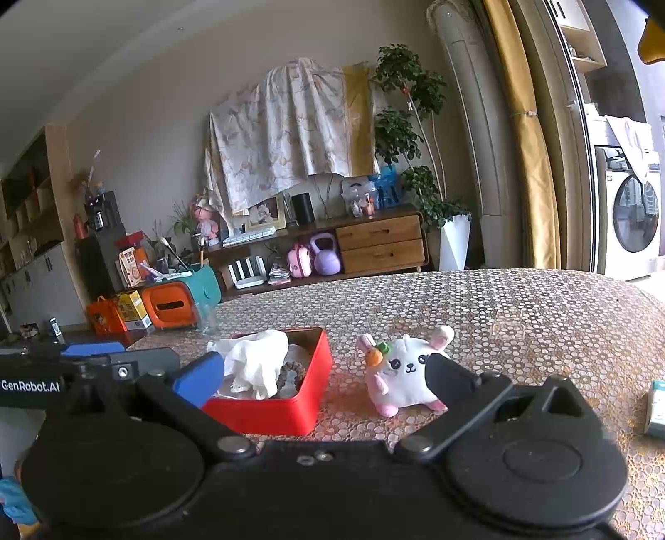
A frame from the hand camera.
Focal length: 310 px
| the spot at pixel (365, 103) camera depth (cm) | 173 |
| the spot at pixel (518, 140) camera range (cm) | 126 |
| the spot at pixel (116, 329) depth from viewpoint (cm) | 233 |
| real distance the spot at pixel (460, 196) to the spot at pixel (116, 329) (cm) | 298 |
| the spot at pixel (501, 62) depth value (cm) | 111 |
